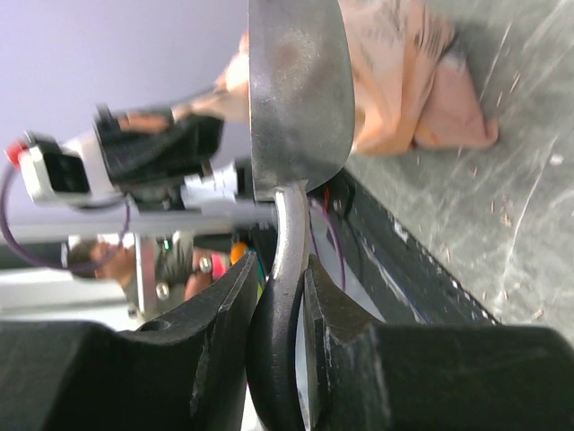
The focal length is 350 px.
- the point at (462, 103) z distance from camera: 11.5 in.
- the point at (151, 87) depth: 28.1 in.
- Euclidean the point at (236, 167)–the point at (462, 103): 13.9 in.
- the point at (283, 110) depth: 4.6 in.
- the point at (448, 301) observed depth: 13.4 in.
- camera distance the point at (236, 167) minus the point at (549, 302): 12.1 in.
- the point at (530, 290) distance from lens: 10.3 in.
